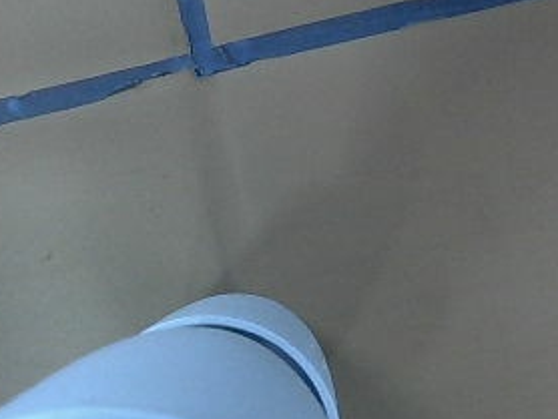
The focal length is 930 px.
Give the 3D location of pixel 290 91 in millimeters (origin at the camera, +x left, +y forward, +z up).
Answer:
(-4, 362, 46)

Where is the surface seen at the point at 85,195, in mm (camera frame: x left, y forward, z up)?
(77, 373, 6)

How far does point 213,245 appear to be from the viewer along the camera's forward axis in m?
0.37

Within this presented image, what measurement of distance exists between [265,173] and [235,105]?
0.03 meters

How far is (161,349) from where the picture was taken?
0.18 m

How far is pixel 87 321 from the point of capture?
378 millimetres

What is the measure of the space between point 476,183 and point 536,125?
3.2cm

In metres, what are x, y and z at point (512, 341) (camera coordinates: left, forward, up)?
(-0.092, 0.362, -0.052)

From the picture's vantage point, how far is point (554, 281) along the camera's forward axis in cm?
35.8

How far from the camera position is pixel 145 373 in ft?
0.51

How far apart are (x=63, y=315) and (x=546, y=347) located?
194mm

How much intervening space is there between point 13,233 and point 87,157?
4.4 cm

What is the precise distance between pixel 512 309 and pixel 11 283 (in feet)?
0.66

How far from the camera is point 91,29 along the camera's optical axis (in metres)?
0.37

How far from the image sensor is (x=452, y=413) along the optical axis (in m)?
0.37

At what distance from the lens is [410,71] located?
14.04 inches

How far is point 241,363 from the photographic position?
0.605 ft

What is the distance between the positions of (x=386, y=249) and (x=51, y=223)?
0.14m
